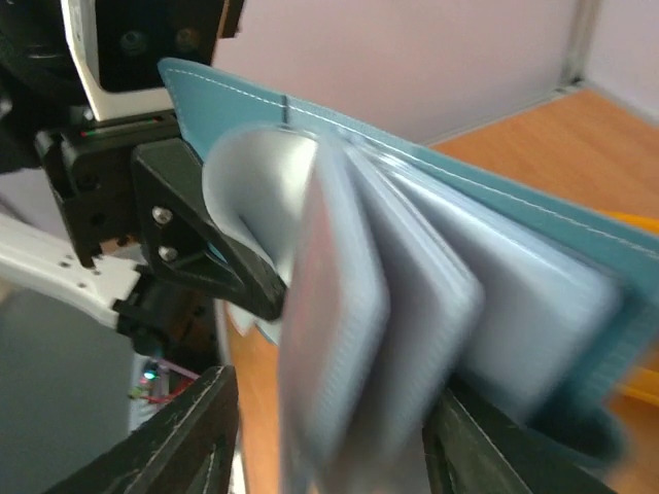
Q: Check whether the distance from the camera to point (x=133, y=187) is below 200 mm. Reply YES or NO.
A: YES
Q: Give me the depth of point (x=644, y=16).
A: 605 mm
Q: What's the distance to point (x=635, y=445) from the camera position?
A: 362 mm
Q: So how far away from us is point (x=378, y=289) in this picture?
A: 63 mm
Q: How far from point (x=184, y=53) is point (x=65, y=141)?
A: 55 mm
Q: Which lies at a shorter distance from the camera: point (x=44, y=417) or point (x=184, y=53)?
A: point (x=184, y=53)
